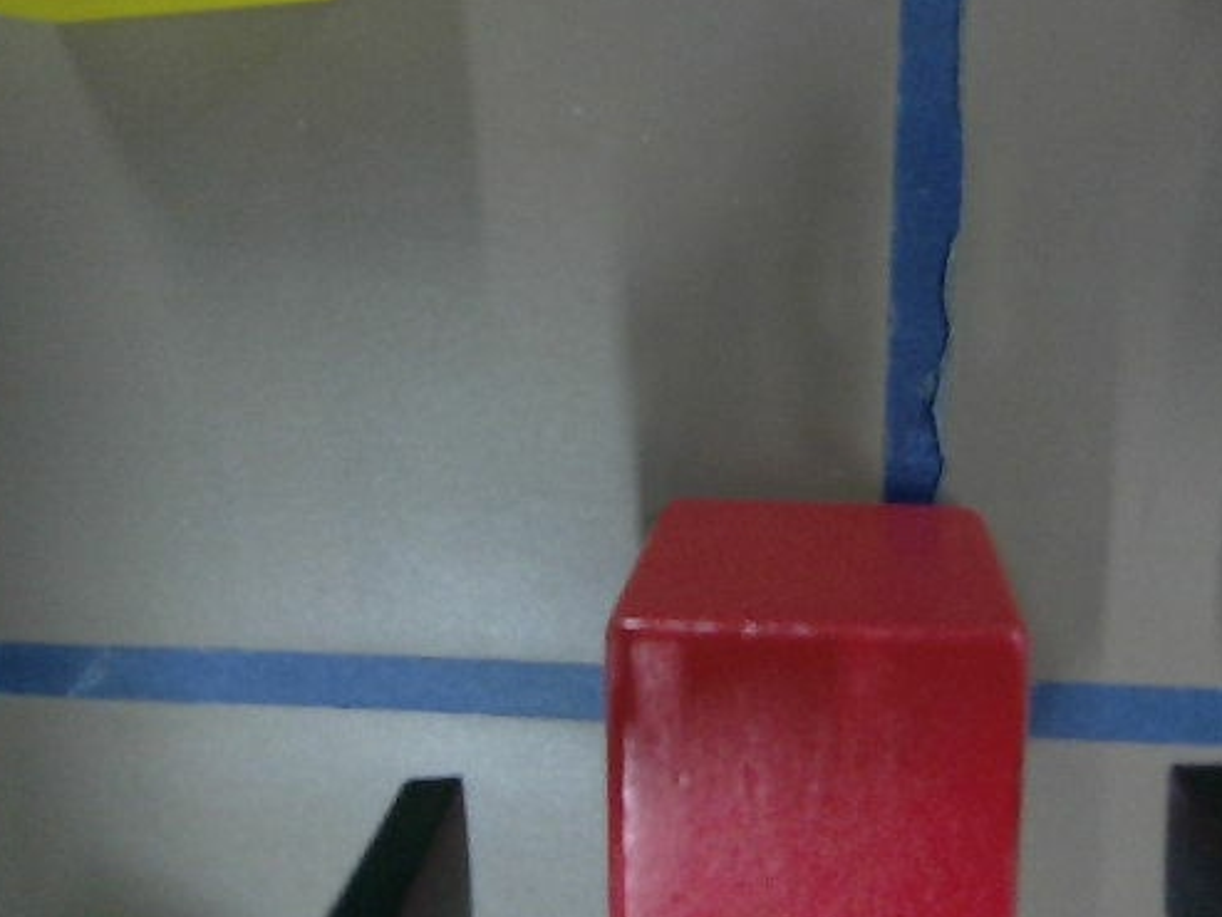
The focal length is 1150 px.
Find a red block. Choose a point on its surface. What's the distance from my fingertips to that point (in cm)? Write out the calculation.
Where the fingertips would meet: pixel (808, 796), depth ~ 16.0 cm
Red block: pixel (821, 660), depth ~ 13.5 cm
Forward = object depth - fingertip depth = 13.5 - 16.0 = -2.5 cm
Right of the fingertips ~ 0.0 cm
Down from the fingertips ~ -2.5 cm
Distance = sqrt(forward**2 + right**2 + down**2) = sqrt((-2.5)**2 + 0.0**2 + (-2.5)**2) = 3.5 cm
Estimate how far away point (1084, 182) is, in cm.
16.7
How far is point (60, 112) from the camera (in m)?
0.179
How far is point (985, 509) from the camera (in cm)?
17.7
